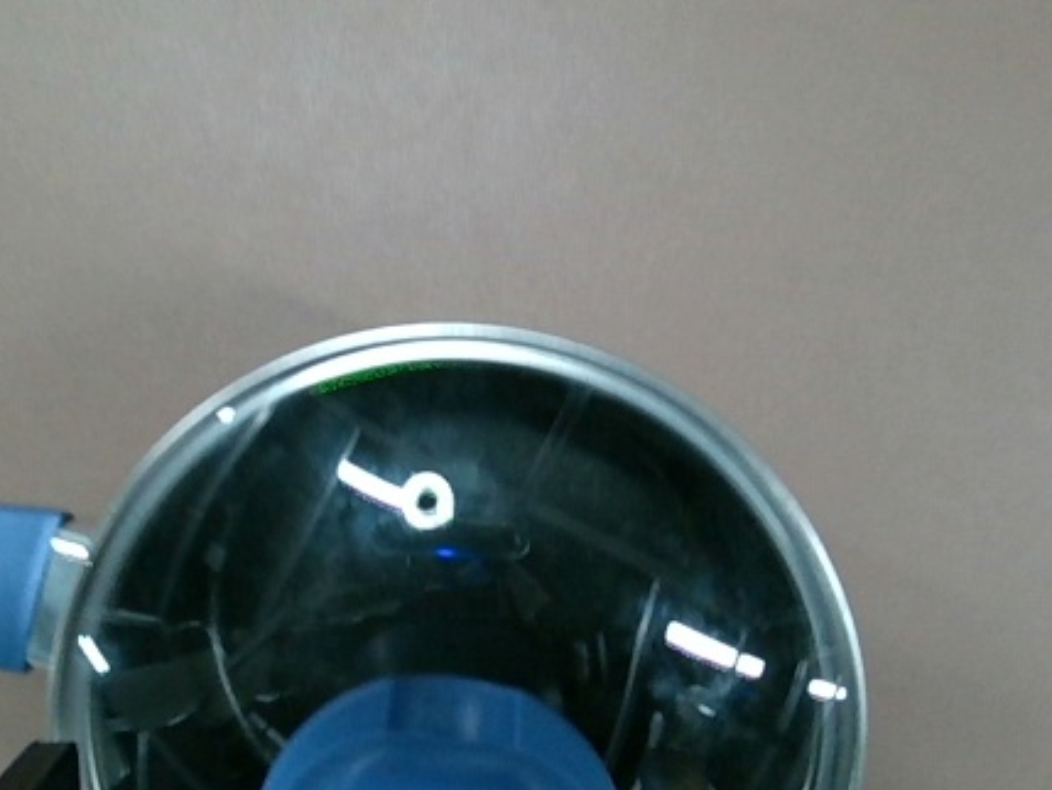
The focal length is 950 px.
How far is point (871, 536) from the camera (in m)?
0.28
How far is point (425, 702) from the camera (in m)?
0.15
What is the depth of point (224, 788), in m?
0.21
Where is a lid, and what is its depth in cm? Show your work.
Pixel: (484, 504)
Edges: (57, 715), (822, 549)
Size in the image = sqrt((822 - 57)**2 + (715 - 549)**2) = 783 px
Actual size ~ 16.2 cm
Distance from the camera = focal length * actual size / size in the image = 950 * 16.2 / 783 = 19.7 cm
